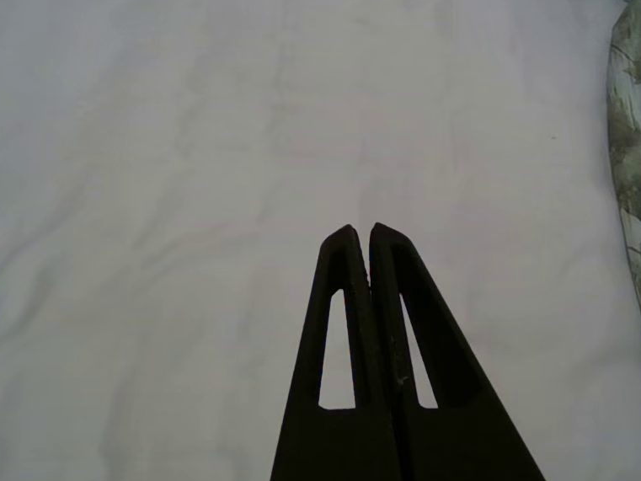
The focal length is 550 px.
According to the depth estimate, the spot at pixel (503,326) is 32.5 cm from the camera.
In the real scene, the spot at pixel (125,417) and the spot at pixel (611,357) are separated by 27.9 cm, point to point.
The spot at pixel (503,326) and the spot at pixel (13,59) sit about 43.5 cm from each other.
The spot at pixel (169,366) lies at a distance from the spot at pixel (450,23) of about 35.8 cm.
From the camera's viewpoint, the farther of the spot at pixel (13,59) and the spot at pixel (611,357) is the spot at pixel (13,59).
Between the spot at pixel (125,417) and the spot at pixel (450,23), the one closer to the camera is the spot at pixel (125,417).
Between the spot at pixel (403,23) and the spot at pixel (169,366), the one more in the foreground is the spot at pixel (169,366).
